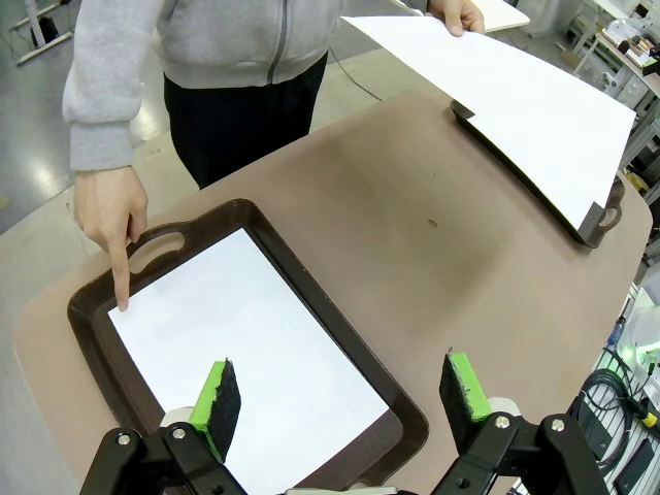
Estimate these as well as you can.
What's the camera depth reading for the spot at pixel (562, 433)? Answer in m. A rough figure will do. 0.08m.
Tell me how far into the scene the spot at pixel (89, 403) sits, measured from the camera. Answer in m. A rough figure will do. 0.36m.
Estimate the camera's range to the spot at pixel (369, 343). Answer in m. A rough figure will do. 0.45m.
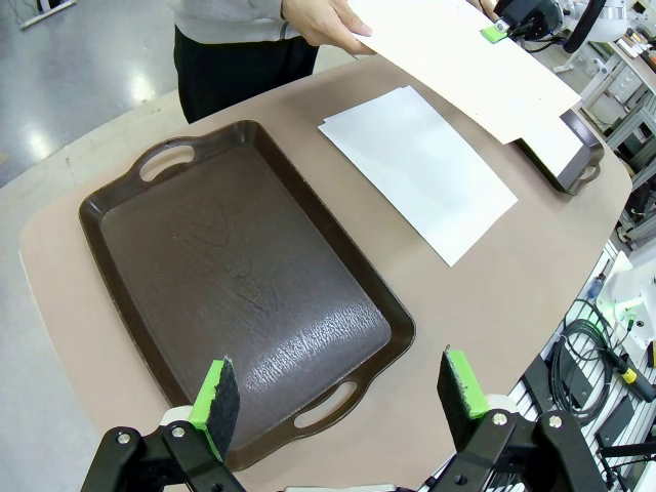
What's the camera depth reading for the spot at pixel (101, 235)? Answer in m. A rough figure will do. 0.43m.
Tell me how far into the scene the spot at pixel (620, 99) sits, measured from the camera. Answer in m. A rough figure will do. 2.75m.
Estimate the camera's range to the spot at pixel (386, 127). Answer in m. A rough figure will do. 0.59m.
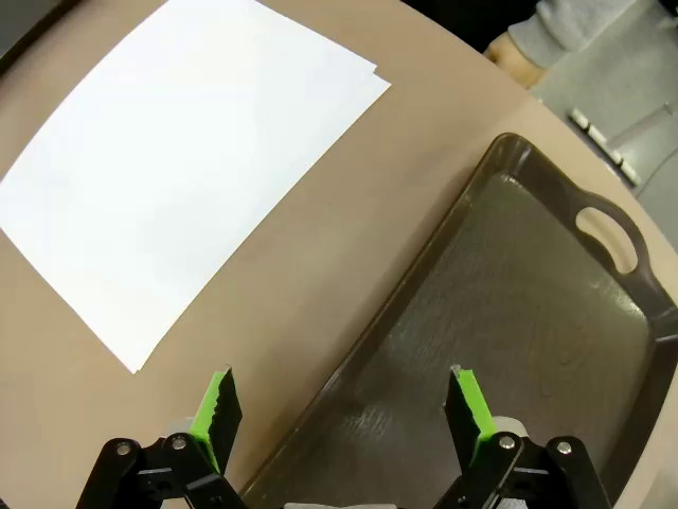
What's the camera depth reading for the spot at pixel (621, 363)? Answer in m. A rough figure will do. 0.27m.
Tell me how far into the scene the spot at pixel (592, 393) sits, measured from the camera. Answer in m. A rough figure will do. 0.26m.
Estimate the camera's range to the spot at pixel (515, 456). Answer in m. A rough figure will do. 0.08m.
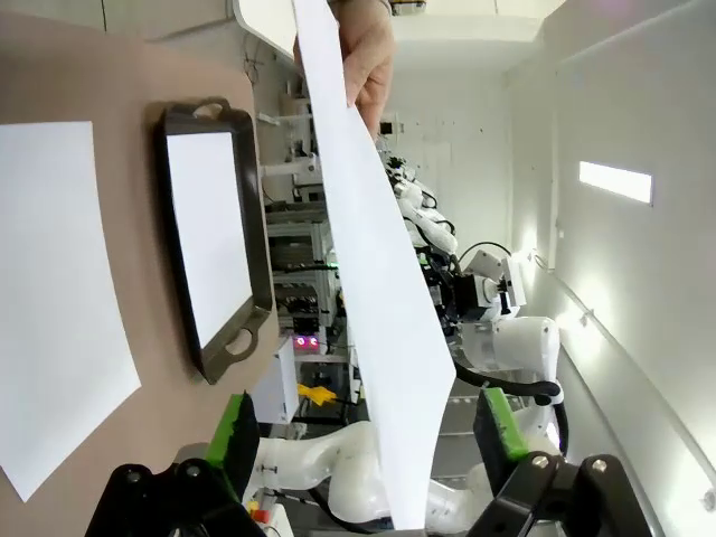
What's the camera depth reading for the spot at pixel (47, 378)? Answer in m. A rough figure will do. 0.27m.
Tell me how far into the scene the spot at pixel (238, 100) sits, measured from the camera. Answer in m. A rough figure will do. 0.68m.
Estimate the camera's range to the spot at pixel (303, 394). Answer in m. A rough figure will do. 2.70m.
